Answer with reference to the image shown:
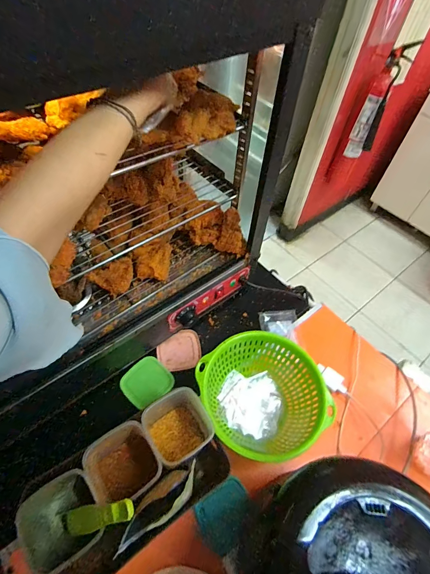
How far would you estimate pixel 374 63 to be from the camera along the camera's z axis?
1.271 m

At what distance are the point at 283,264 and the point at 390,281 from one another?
0.640 metres

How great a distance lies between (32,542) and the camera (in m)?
0.424

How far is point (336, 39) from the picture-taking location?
3.998ft

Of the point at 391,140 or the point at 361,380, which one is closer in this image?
the point at 361,380

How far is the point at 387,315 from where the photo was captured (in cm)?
171.9

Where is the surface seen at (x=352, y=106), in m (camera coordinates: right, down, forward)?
(0.628, -0.821, 1.381)

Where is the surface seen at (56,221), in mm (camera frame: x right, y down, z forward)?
(-130, -54, 248)

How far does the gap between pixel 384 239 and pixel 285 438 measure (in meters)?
1.826

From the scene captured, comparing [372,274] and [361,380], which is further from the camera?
[372,274]

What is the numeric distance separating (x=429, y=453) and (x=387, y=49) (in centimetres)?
149.9

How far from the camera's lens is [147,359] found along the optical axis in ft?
2.157

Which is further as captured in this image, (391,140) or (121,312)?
(391,140)

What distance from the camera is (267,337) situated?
60.2cm

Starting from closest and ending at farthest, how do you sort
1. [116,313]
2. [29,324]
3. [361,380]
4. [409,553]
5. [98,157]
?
[29,324], [98,157], [409,553], [116,313], [361,380]

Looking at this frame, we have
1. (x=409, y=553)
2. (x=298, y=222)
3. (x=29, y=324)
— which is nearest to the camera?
(x=29, y=324)

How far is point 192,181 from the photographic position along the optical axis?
62.6cm

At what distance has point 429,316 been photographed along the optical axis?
164.9cm

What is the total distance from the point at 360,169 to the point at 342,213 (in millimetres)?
294

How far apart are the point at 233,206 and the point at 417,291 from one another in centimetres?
168.1

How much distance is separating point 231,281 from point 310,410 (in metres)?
0.315

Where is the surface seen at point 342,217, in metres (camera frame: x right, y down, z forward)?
(0.863, -0.469, 2.060)

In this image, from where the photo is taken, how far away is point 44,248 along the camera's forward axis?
9.74 inches
